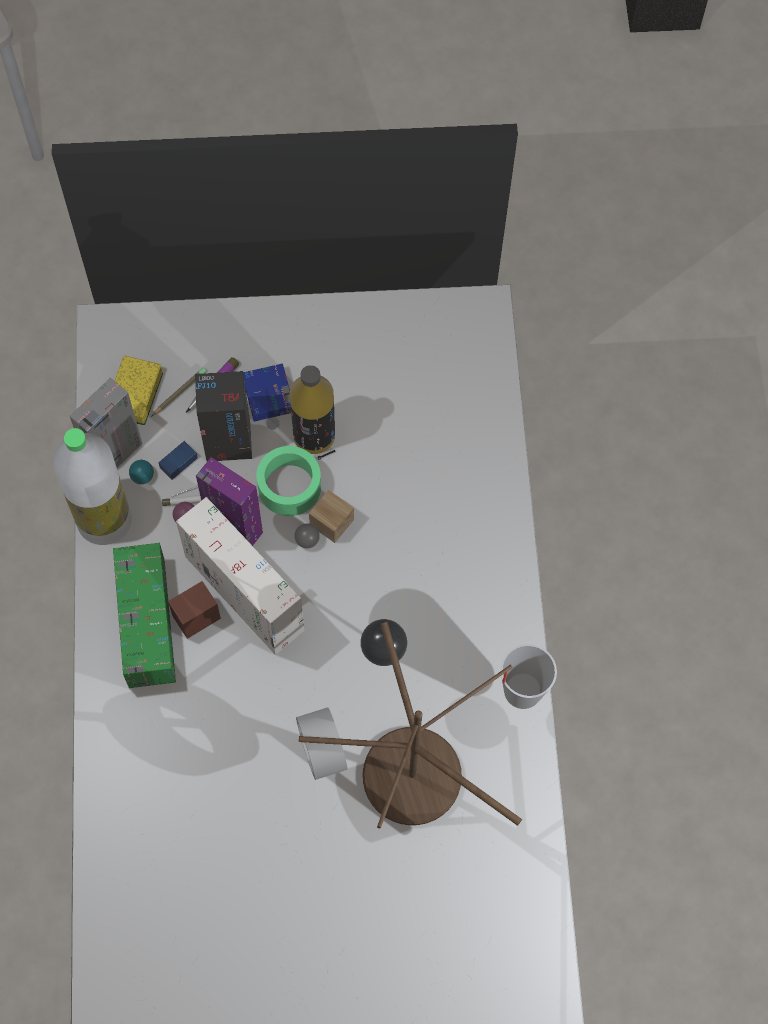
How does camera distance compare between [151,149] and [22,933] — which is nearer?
[151,149]

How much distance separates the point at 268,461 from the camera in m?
2.799

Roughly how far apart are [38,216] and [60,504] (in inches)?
28.68

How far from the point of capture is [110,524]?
107.42 inches

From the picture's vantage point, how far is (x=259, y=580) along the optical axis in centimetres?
261.0

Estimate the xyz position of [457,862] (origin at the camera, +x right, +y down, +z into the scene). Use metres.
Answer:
(0.109, 0.519, 2.608)

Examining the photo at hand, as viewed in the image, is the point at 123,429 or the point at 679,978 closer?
the point at 123,429

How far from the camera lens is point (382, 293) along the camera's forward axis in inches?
116.98

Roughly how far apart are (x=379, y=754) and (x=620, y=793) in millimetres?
1063

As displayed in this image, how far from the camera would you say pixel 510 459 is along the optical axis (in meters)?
2.857

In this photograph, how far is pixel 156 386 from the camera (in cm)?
288.5

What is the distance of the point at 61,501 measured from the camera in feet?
12.493

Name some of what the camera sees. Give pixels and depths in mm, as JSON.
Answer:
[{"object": "cube", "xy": [331, 516], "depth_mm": 2761}, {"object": "pencil", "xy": [178, 392], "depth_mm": 2887}]

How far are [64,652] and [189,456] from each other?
3.270 feet

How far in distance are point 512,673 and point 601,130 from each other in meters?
1.981

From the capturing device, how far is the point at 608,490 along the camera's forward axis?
150.82 inches

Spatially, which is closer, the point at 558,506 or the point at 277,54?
the point at 558,506

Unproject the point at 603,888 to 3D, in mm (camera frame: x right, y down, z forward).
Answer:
(436, 749, 3504)
